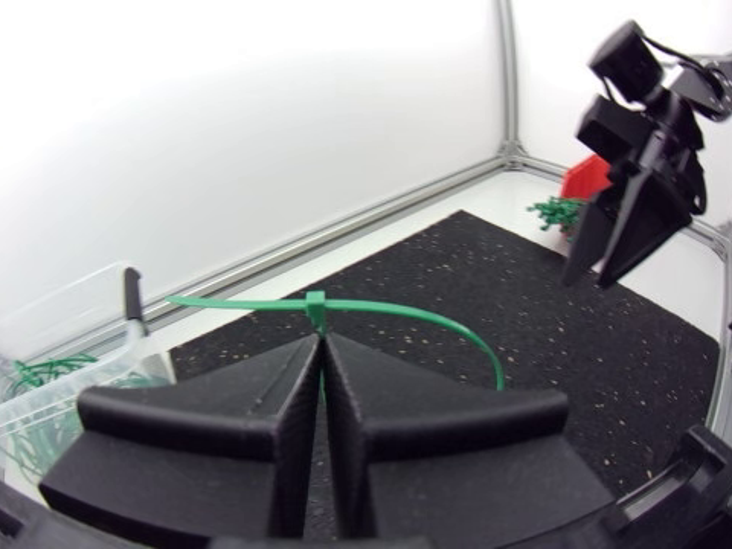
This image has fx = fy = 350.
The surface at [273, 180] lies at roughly 57.1 cm from the camera.
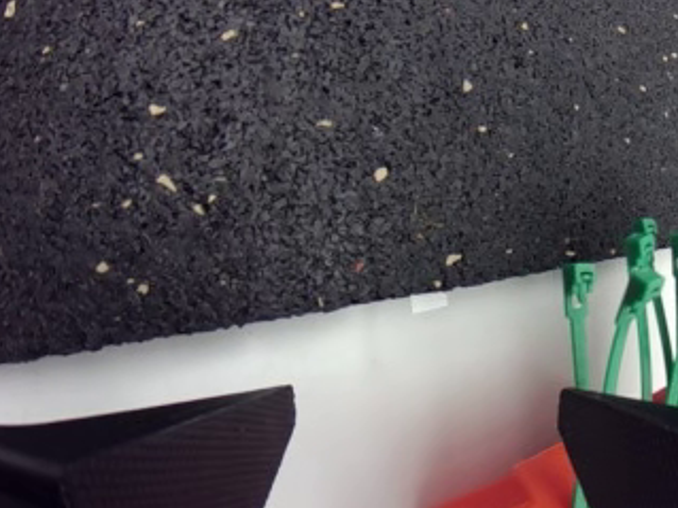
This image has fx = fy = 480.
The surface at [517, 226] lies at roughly 16.8 cm from the camera.
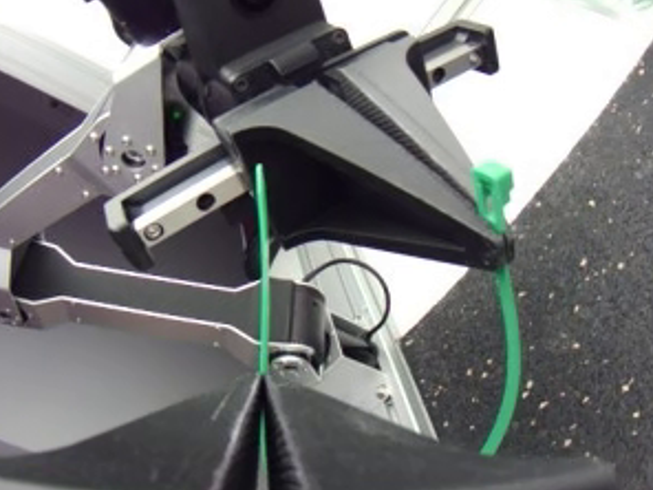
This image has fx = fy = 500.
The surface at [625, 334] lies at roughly 31.5 cm from the camera.
